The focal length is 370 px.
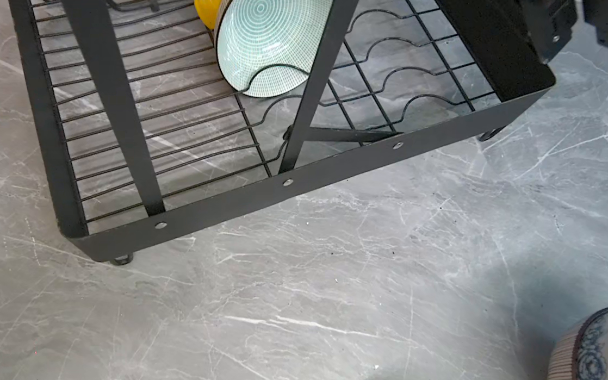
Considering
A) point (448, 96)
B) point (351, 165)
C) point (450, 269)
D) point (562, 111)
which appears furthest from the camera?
point (562, 111)

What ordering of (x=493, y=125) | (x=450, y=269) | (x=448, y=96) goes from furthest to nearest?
(x=448, y=96), (x=493, y=125), (x=450, y=269)

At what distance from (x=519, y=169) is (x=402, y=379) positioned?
0.24m

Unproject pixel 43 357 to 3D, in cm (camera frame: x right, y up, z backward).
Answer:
(-19.0, -11.4, -23.7)

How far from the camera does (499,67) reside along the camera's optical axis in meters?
0.39

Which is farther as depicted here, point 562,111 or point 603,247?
point 562,111

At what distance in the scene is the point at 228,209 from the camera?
0.28 meters

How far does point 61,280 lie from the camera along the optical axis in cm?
26.0

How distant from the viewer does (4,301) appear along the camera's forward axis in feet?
0.80

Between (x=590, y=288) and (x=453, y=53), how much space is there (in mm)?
255

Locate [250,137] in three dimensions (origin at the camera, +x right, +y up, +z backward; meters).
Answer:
(-0.052, 0.045, -0.345)

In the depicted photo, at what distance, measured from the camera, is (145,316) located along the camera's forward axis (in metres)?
0.26

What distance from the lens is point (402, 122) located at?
1.284ft

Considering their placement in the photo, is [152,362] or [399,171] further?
[399,171]

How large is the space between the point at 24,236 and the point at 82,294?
2.64 inches

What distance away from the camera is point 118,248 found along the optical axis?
24.4 centimetres

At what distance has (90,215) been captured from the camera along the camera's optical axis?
28.1 cm

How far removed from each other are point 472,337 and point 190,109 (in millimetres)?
313

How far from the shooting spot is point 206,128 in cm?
34.0

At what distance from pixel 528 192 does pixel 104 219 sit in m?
0.40

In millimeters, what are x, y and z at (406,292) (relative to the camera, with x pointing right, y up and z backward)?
(86, -83, -321)

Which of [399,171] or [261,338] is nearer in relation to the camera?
[261,338]

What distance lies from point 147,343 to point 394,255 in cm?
21.7
